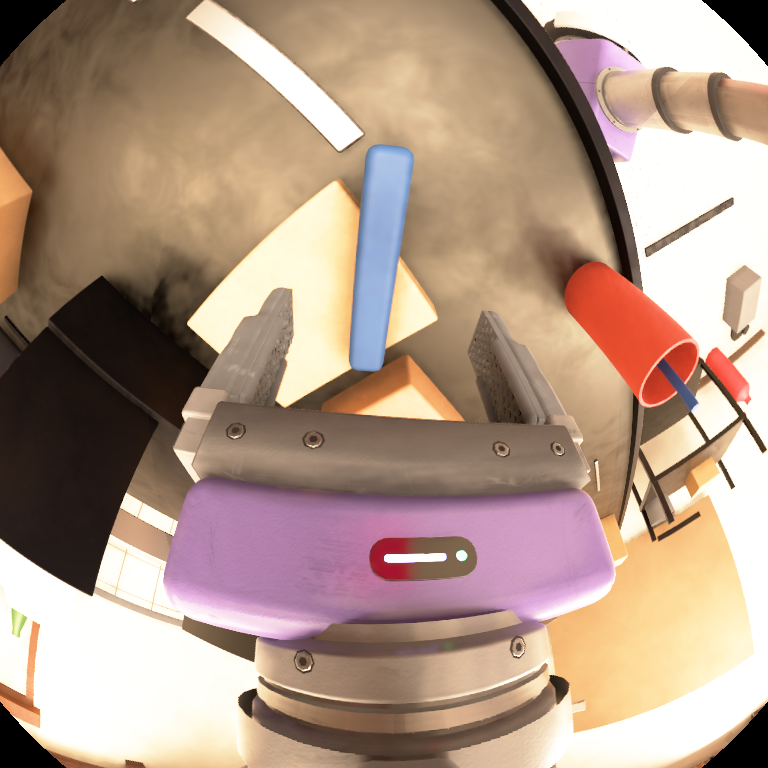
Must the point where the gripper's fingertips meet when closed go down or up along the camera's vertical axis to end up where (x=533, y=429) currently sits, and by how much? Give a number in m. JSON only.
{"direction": "down", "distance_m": 0.044}

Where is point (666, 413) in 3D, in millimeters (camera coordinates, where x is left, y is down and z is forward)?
(-1910, 199, 1387)

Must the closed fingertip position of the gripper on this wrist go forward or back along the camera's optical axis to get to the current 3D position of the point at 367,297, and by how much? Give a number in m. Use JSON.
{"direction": "forward", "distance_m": 0.058}

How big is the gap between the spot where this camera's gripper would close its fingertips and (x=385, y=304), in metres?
0.068

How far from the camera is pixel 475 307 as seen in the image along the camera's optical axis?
265 millimetres

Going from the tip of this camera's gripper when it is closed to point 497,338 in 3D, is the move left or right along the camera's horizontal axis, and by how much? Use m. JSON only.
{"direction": "right", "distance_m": 0.050}

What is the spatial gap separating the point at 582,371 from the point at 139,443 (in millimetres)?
492

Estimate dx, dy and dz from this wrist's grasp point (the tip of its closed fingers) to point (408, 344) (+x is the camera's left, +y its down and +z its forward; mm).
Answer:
(-23, -7, 144)

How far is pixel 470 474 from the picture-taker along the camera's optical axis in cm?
6.0

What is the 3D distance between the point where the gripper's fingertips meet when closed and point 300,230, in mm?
108

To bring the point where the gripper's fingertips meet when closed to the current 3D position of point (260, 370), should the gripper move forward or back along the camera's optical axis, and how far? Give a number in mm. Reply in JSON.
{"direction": "back", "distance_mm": 57}

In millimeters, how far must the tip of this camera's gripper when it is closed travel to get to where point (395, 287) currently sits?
88

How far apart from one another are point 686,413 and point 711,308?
79.5cm

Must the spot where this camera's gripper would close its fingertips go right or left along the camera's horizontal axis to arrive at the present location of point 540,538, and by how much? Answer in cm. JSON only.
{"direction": "right", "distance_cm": 3.0}

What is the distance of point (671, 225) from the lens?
2.703ft

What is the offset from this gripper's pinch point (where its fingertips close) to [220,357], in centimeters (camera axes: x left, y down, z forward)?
(5.7, 2.3, -5.9)

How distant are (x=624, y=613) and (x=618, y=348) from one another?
7.558 feet

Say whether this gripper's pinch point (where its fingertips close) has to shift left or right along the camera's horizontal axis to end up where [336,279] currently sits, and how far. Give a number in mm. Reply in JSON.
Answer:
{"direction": "left", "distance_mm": 38}

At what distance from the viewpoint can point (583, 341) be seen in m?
0.290

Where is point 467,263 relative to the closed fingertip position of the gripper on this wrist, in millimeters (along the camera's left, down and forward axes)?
(-70, -71, 86)
